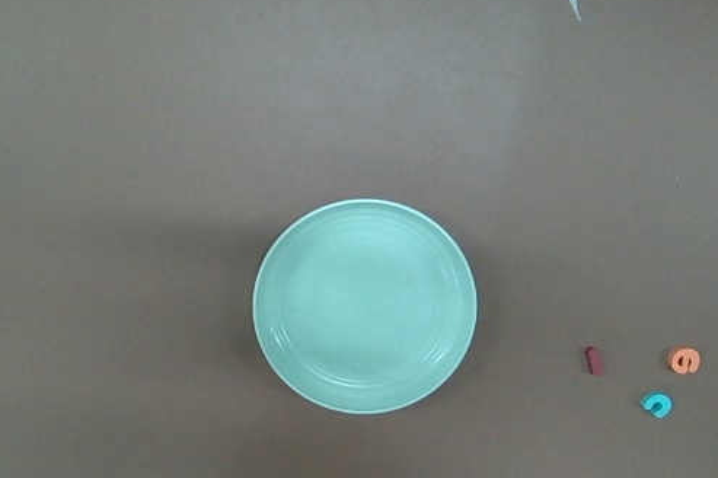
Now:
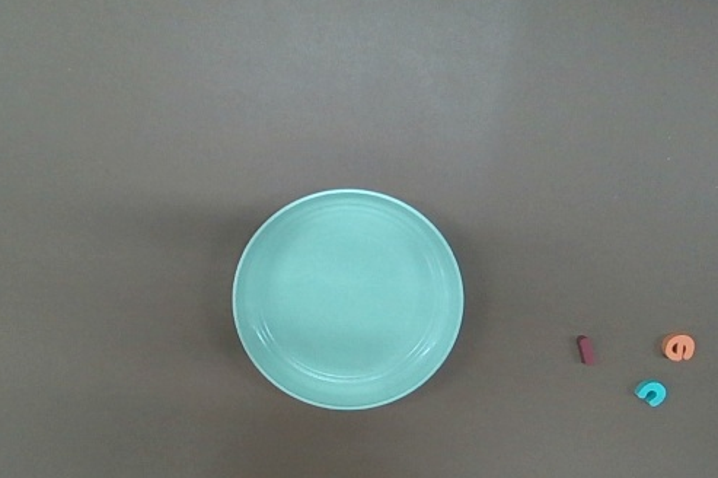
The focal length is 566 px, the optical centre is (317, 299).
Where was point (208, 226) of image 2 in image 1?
[231, 232]
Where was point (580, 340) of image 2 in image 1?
[588, 351]
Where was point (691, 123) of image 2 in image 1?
[699, 143]
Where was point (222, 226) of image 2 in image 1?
[243, 232]
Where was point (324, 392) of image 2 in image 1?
[338, 397]
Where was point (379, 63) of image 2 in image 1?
[401, 79]
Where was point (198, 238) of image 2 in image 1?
[220, 243]
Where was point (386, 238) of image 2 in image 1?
[403, 247]
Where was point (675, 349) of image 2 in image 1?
[680, 361]
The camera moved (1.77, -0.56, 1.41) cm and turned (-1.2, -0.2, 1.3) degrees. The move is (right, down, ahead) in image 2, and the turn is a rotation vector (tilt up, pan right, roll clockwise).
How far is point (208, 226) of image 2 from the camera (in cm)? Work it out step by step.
Match in image 1: (231, 232)
Lens distortion: small
With the camera's turn undone = (231, 232) rotated by (1.2, 0.2, -1.3) degrees = (231, 222)
Parallax in x = 231 - 208 = 23 px
Pixels from centre = 231 - 317 = -86 px
Depth = (focal length × move right - pixels from centre × move ahead) / parallax = (566 × 1.77 - (-86) × 1.41) / 23 = (1001.82 - (-121.26)) / 23 = 1123.08 / 23 = 48.8 cm
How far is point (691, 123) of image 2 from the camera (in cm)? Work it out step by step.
Match in image 1: (699, 143)
Lens distortion: small
With the camera's turn undone = (699, 143) rotated by (1.2, 0.2, -1.3) degrees = (700, 121)
Parallax in x = 700 - 691 = 9 px, too small to triangulate
Estimated depth ≈ 45.7 cm
